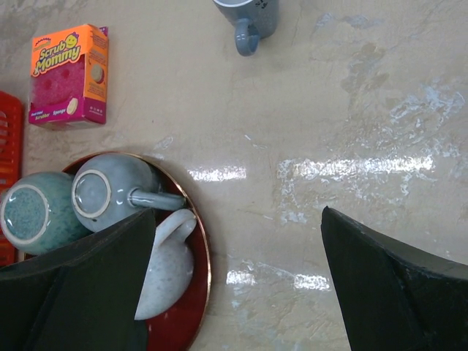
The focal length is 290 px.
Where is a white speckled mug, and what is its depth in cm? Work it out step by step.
Pixel: (168, 277)
Opposite edges: (158, 314), (184, 209)
Span in pixels = √((184 − 158)² + (314 − 209)²) = 108 px
True span ≈ 11.1 cm
Depth = focal length × true span ÷ span in pixels = 290 × 11.1 ÷ 108 = 29.8 cm
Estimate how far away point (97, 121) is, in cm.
40.6
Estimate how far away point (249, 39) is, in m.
0.298
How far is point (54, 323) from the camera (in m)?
0.070
